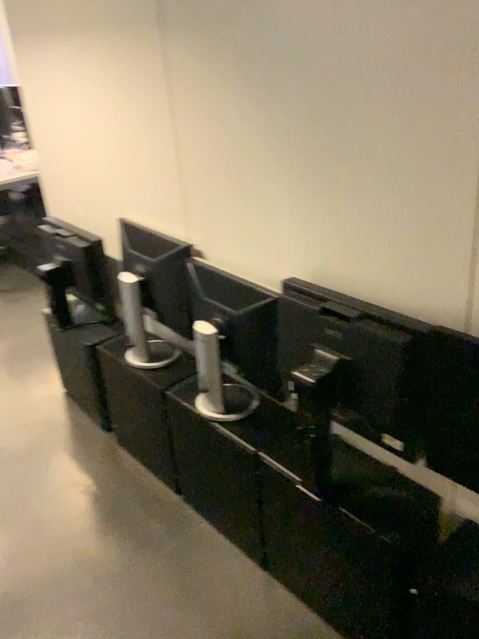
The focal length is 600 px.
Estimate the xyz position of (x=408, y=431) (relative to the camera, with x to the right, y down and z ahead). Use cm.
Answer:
(39, 26, 138)

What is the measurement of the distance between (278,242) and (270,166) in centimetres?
21

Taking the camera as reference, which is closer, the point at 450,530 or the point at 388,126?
the point at 388,126

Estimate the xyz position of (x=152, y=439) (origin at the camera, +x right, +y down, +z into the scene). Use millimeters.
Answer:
(-324, 445, 2249)

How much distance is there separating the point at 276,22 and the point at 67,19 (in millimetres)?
1055

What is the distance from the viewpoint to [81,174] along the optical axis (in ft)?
7.93

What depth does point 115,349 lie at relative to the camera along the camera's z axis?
2.34 m

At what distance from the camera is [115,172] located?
7.20 feet

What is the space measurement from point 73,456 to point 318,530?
4.06 ft

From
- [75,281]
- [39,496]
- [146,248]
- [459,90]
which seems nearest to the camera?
[459,90]

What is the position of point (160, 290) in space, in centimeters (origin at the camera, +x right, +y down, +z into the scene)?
(-27, -10, 203)

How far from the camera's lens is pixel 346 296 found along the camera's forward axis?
1.48 meters

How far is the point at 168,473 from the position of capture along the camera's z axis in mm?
2251

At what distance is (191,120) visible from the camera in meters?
1.74

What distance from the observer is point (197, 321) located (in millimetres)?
1816

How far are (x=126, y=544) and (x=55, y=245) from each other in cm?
148

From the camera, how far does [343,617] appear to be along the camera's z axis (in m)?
1.63

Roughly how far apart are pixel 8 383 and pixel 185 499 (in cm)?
134

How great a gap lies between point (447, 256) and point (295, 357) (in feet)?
1.54

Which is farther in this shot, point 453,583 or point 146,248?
point 146,248

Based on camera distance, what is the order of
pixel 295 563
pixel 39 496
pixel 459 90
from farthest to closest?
pixel 39 496, pixel 295 563, pixel 459 90

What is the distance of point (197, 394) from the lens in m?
1.92

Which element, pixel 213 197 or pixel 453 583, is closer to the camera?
pixel 453 583
